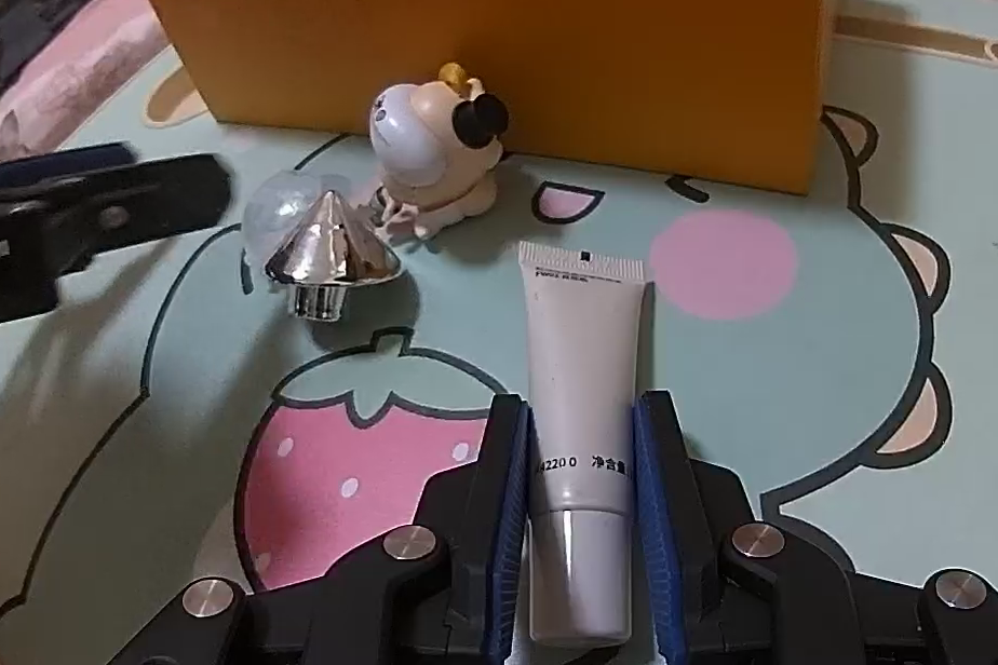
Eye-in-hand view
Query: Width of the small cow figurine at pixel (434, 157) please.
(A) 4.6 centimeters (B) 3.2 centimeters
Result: B
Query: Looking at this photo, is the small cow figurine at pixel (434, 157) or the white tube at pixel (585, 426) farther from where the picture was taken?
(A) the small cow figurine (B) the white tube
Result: A
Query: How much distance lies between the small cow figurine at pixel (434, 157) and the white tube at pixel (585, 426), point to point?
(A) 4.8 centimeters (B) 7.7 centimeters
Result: B
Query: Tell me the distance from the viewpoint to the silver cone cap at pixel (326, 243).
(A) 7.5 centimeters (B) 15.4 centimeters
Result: B
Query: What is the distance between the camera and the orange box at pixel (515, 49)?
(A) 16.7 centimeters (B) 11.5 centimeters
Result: A
